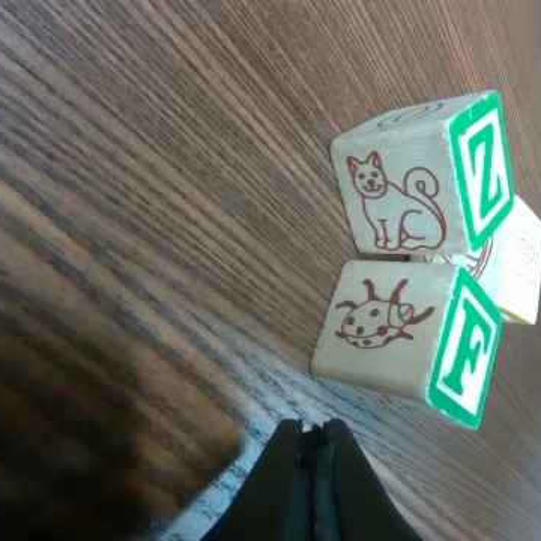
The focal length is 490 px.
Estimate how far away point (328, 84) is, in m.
0.114
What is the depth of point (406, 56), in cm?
14.0
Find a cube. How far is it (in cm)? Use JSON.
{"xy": [423, 160], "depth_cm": 10.0}
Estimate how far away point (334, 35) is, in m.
0.115
